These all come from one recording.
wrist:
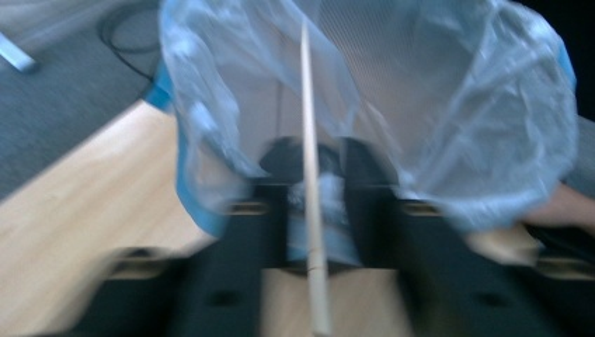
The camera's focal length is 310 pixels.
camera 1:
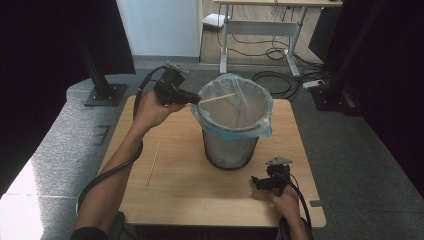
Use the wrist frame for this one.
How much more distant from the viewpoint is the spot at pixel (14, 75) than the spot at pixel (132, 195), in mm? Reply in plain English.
With the spot at pixel (132, 195) set to zero depth, the spot at pixel (14, 75) sits at 816 millimeters.
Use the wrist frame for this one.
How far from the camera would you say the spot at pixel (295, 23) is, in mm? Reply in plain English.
The distance from the camera to the spot at pixel (295, 23) is 252 millimeters.
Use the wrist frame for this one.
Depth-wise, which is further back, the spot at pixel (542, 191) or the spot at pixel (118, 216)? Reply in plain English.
Of the spot at pixel (542, 191) and the spot at pixel (118, 216), the more remote from the camera is the spot at pixel (118, 216).
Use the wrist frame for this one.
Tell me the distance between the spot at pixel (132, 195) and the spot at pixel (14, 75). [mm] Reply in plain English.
distance from the spot at pixel (132, 195) to the spot at pixel (14, 75) is roughly 1295 millimeters
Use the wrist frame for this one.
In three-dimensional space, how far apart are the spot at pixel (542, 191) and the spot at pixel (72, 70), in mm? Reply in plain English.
Measured point to point, the spot at pixel (542, 191) and the spot at pixel (72, 70) are 1585 millimeters apart.
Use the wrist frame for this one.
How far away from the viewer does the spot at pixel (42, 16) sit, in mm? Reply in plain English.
In camera coordinates, the spot at pixel (42, 16) has a depth of 1373 millimeters.
